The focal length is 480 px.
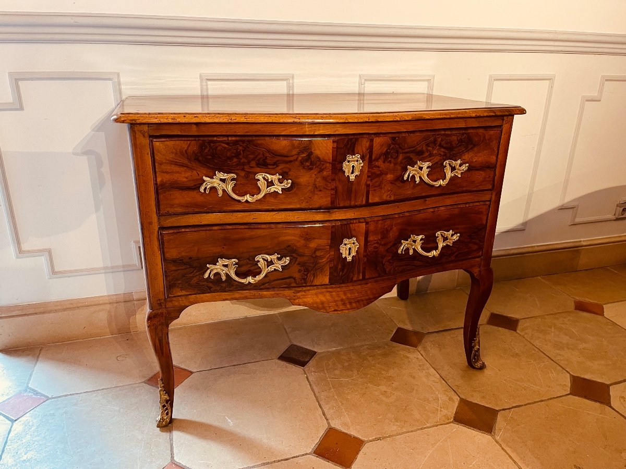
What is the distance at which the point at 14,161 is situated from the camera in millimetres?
1495

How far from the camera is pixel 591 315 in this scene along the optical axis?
1.97 meters

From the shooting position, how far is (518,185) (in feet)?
6.90

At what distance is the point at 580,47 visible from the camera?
1949 mm

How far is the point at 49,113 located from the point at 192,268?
759 millimetres

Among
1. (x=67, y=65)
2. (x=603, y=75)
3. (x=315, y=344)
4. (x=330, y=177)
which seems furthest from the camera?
(x=603, y=75)

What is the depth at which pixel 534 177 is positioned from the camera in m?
2.12

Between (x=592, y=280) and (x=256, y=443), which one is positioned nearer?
(x=256, y=443)

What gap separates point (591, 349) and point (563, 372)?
23cm

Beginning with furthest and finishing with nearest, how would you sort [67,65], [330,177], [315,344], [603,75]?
[603,75]
[315,344]
[67,65]
[330,177]

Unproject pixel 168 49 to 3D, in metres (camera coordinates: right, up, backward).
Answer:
(-0.46, 0.58, -1.50)

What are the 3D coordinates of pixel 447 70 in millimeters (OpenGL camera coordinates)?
(509, 622, -1805)

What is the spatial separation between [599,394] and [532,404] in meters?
0.24

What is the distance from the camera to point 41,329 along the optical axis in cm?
168

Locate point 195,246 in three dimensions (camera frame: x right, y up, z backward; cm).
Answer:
(-28, -3, -115)

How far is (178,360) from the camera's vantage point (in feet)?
5.37

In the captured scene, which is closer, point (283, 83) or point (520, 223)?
point (283, 83)

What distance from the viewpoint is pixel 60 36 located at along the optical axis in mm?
1404

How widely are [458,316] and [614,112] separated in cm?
118

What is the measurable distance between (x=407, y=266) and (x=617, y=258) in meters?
1.70

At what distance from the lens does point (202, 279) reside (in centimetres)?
118

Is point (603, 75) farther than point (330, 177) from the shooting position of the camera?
Yes

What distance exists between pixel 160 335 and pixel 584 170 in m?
1.99
